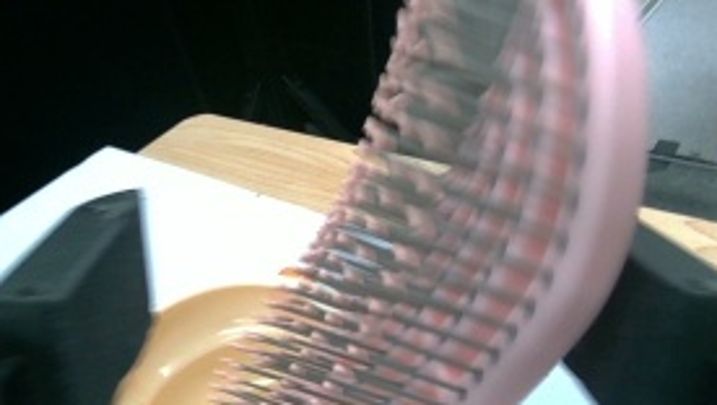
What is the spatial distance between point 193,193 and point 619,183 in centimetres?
38.8

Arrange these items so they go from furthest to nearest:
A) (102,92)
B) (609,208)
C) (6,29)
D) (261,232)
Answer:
(102,92) → (6,29) → (261,232) → (609,208)

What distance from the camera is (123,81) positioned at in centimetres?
115.7

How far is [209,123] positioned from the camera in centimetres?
54.5

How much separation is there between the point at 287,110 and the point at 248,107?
0.347ft

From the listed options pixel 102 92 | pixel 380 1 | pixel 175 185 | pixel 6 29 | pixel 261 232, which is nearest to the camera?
pixel 261 232

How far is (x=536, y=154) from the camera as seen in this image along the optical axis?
0.066 metres

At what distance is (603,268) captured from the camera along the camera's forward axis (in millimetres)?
67

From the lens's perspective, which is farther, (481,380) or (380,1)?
(380,1)

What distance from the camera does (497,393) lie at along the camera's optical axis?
7.5 cm

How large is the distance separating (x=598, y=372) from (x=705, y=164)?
1.576 metres

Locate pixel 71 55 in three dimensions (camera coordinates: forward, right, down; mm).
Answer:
(1060, -558, -287)

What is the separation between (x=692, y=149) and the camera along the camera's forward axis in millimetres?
1511

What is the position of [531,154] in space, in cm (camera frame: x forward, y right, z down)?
(6.6, 1.9, -0.5)

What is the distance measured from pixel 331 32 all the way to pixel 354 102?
19.8 cm

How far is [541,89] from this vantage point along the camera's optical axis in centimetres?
6.4

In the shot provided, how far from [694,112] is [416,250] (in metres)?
1.810

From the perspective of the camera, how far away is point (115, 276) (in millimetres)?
82

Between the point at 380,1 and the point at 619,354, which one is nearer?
the point at 619,354

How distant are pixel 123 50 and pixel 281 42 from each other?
0.398 metres

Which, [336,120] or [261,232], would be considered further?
[336,120]

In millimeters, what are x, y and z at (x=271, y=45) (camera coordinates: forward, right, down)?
(1391, -216, -383)

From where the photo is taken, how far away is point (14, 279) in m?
0.071
